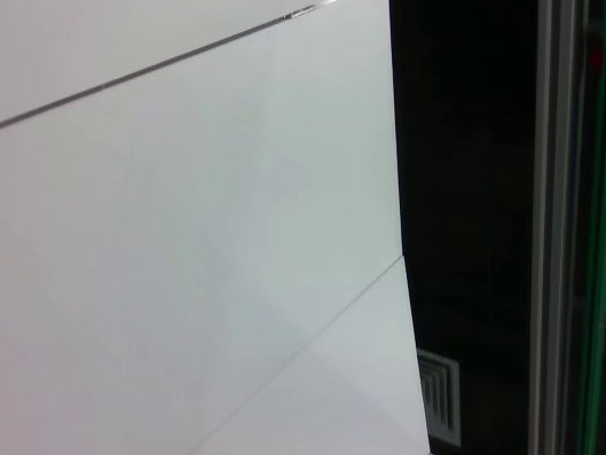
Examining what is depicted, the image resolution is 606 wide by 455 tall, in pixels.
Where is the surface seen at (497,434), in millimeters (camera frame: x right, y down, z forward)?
(832, 889, 3007)

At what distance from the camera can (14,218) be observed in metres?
0.511

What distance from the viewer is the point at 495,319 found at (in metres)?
2.748

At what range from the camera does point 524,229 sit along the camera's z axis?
2497 mm

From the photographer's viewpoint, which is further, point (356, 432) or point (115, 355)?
point (356, 432)

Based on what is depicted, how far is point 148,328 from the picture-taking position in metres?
0.636

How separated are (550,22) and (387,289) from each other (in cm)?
141.6

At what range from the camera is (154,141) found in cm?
60.5

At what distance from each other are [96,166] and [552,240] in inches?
81.72

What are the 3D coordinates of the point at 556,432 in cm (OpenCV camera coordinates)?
(96.9, 78.7, 269.9)

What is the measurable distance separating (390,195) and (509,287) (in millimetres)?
1809

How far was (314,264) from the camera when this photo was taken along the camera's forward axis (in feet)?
2.764

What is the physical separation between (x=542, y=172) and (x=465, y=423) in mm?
1329

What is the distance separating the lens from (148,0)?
57.5 centimetres

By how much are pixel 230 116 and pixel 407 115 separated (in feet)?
6.673

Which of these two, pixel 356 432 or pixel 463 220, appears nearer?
pixel 356 432

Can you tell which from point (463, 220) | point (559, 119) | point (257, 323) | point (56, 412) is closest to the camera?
point (56, 412)

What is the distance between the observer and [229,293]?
722 millimetres

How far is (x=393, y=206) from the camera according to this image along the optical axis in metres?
0.987

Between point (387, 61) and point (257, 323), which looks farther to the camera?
point (387, 61)

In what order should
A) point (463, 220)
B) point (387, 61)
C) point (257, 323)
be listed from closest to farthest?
point (257, 323), point (387, 61), point (463, 220)

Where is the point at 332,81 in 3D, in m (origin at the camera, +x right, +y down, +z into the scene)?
(0.034, -0.169, 0.811)

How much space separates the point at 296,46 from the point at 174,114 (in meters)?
0.187
